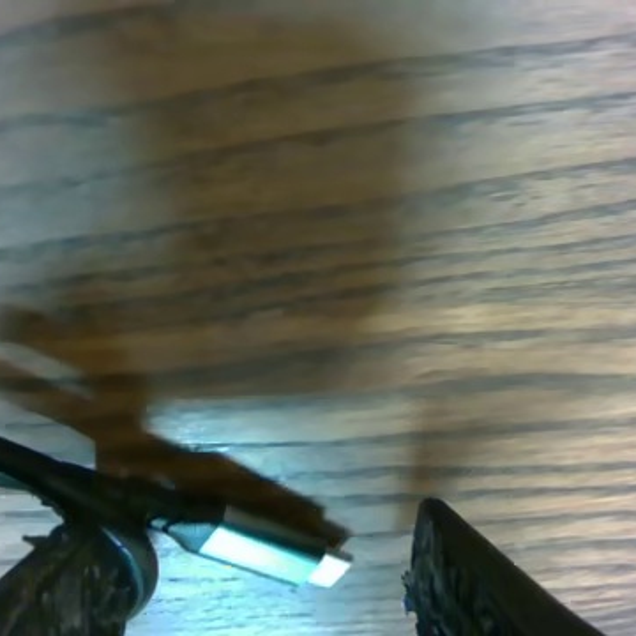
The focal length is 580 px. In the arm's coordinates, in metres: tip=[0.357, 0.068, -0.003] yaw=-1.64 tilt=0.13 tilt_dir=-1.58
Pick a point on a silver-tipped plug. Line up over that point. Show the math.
Silver-tipped plug: pixel (265, 546)
Going straight down, the gripper lands at: (281, 518)
Gap right in the picture ≈ -0.003 m
Gap up in the picture ≈ -0.004 m
Picture right, in the arm's axes = (cos(yaw), sin(yaw)) = (cos(-1.64), sin(-1.64)) = (-0.069, -0.998)
Picture up, in the arm's axes = (-sin(yaw), cos(yaw)) = (0.998, -0.069)
Move = gap right × picture right + gap up × picture up = -0.003 × (-0.069, -0.998) + (-0.004) × (0.998, -0.069) = (-0.004, 0.003) m
New position = tip + move = (0.357, 0.068) + (-0.004, 0.003) = (0.353, 0.071) m
Length of the move = √((-0.004)² + 0.003²) = 0.005 m
Lined up to begin with (within 0.02 m)? 0.005 < 0.02, so yes
